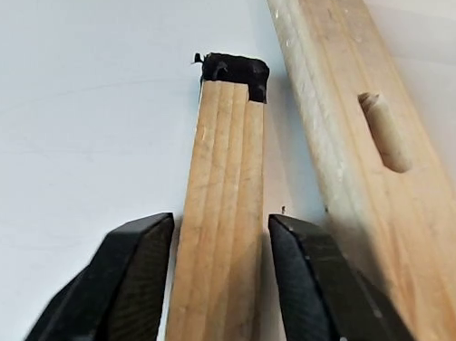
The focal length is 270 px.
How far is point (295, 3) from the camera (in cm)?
12.1
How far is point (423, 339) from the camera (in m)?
0.069
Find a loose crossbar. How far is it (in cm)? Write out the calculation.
Location: (227, 230)
Edge pixels: (182, 226), (262, 229)
Size in the image = sqrt((262 - 182)^2 + (229 - 226)^2) = 80 px
Real size ≈ 2.7 cm
Depth = focal length * real size / size in the image = 270 * 2.7 / 80 = 9.1 cm
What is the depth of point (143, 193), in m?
0.105
